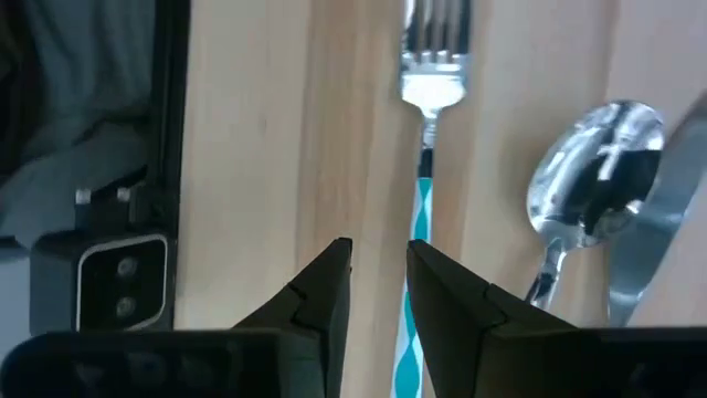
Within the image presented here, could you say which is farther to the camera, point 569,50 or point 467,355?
point 569,50

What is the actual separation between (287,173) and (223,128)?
4.0 centimetres

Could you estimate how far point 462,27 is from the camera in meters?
0.146

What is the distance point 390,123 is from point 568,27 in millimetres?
78

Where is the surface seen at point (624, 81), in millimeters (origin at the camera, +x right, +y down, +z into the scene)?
(103, -45, 135)

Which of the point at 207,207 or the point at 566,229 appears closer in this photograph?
the point at 566,229

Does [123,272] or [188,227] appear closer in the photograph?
[123,272]

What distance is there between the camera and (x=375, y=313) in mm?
166

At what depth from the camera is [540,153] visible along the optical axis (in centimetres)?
14.4

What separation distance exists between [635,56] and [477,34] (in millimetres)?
58

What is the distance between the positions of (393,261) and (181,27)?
15.3cm

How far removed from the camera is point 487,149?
148 mm

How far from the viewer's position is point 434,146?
15.3 centimetres

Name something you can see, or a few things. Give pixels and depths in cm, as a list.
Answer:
- spoon (589, 166): 12.7 cm
- fork (432, 66): 14.9 cm

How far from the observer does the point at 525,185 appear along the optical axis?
0.480ft

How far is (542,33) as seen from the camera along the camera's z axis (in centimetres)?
14.0

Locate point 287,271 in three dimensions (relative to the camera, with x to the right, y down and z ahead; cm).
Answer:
(-3.2, 3.5, 17.4)

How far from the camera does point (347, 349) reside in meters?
0.170
